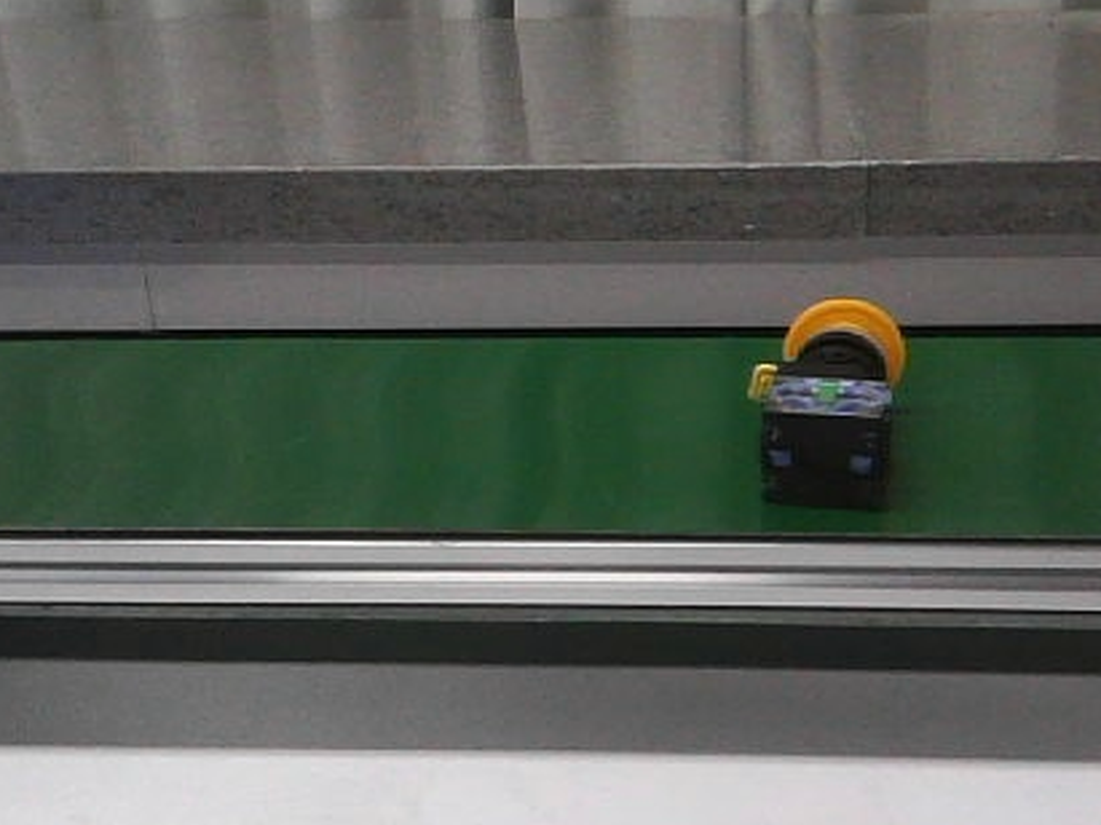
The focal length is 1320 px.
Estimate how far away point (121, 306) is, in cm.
70.6
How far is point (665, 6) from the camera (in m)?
1.22
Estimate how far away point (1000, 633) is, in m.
0.43
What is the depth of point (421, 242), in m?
0.68
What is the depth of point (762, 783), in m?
0.37
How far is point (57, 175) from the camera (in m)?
0.66
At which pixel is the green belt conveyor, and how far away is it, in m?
(537, 472), 0.391 m
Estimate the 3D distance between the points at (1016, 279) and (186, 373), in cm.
41.5
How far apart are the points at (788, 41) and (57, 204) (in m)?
0.75
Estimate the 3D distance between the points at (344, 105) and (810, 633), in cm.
100.6
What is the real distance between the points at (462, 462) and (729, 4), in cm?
92.5
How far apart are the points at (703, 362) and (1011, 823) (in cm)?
19.5
